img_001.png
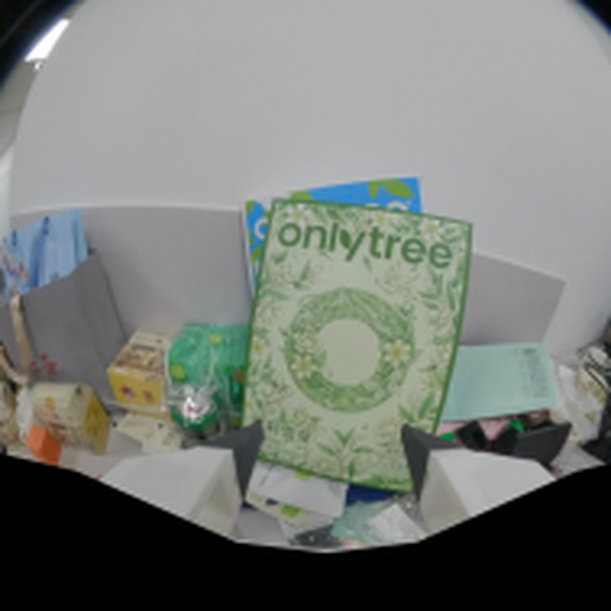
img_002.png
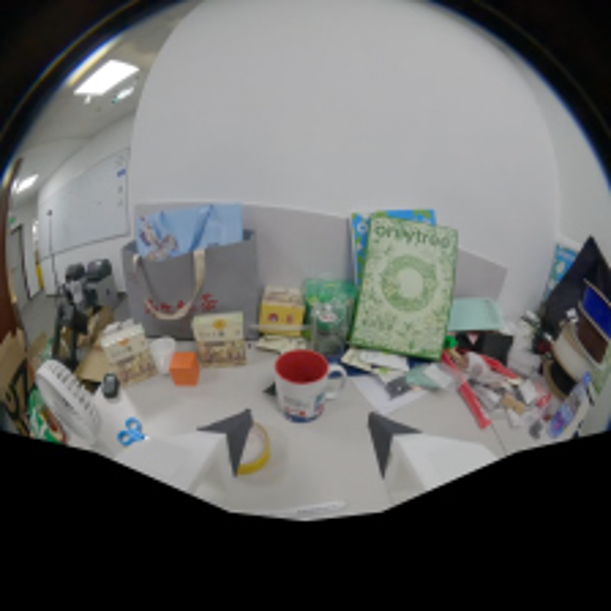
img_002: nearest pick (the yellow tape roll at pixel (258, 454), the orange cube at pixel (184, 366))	The yellow tape roll
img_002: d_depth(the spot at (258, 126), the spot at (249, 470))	0.156 meters
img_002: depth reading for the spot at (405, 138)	0.438 meters
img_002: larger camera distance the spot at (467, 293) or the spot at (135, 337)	The spot at (467, 293)
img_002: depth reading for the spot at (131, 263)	0.411 meters
